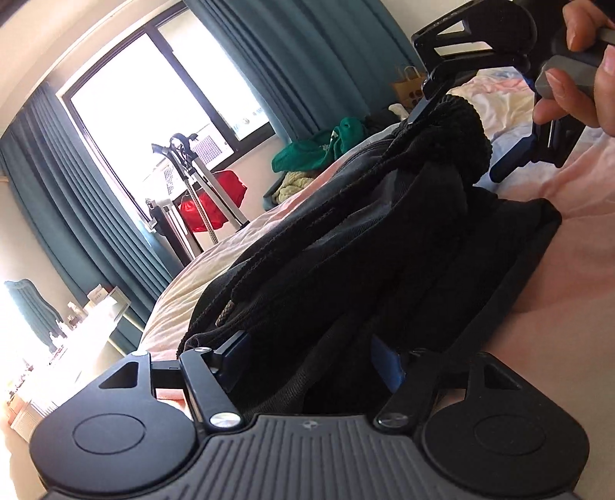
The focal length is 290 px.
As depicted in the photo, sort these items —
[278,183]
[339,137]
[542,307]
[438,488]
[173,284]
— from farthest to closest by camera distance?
[278,183], [339,137], [173,284], [542,307], [438,488]

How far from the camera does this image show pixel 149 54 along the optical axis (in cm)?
144.2

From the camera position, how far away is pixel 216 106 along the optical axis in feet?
5.581

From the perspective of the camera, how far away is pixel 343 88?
1.641 m

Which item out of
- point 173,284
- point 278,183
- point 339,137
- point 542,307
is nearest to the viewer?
point 542,307

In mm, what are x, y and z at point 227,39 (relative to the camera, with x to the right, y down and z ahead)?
(-545, -1481, 1348)

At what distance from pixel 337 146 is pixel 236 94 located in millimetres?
917

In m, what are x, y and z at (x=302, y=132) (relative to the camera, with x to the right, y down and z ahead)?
(-0.062, -0.870, 1.682)

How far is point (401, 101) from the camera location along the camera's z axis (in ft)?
5.521

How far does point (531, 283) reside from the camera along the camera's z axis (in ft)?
0.504

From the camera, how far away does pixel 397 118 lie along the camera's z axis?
1331 mm

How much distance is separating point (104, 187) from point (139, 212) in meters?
0.355

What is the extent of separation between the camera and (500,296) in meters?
0.145

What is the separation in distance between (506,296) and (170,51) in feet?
7.821

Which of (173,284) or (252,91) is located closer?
(173,284)

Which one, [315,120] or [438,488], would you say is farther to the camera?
[315,120]

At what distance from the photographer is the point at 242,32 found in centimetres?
134.9

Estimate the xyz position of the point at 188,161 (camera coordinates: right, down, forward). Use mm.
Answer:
(-564, -492, 1165)

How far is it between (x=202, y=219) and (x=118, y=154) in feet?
3.774

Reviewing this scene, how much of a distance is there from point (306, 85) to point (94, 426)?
6.486 ft

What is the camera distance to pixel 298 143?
62.80 inches

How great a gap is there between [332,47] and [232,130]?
3.004ft

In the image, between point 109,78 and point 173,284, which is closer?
point 173,284
